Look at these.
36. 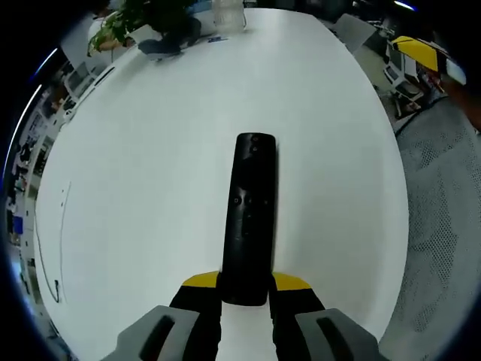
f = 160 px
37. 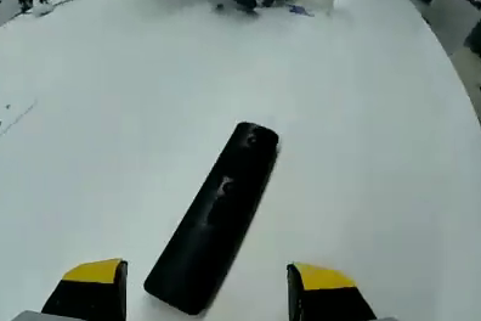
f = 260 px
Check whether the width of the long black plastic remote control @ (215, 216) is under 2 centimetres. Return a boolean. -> false
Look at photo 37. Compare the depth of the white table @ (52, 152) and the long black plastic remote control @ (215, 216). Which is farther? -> the white table
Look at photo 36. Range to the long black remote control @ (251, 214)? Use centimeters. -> ~11.7 centimetres
